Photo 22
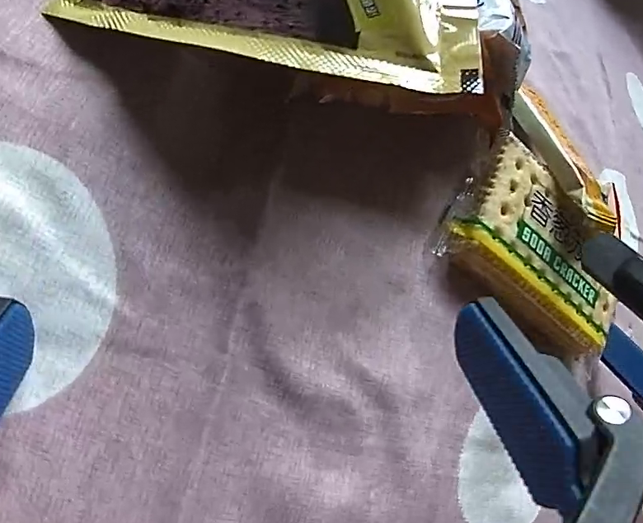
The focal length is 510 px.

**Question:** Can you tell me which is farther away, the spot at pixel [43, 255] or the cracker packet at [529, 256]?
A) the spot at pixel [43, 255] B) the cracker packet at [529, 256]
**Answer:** B

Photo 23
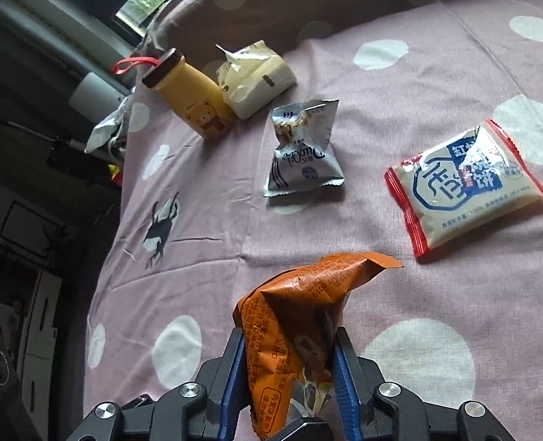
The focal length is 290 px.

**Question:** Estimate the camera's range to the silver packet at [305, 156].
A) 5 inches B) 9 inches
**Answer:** B

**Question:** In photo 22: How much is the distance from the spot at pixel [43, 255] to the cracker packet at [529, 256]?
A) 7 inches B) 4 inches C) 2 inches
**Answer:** A

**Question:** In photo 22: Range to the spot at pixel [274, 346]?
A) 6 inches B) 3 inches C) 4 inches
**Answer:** A

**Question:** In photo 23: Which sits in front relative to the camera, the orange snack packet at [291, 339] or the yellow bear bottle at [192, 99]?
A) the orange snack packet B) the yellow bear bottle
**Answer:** A

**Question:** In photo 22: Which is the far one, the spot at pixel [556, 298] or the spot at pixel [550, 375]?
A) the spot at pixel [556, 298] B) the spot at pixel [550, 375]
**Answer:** A

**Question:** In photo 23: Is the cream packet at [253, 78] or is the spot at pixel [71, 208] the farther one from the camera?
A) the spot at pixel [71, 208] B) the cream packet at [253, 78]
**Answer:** A

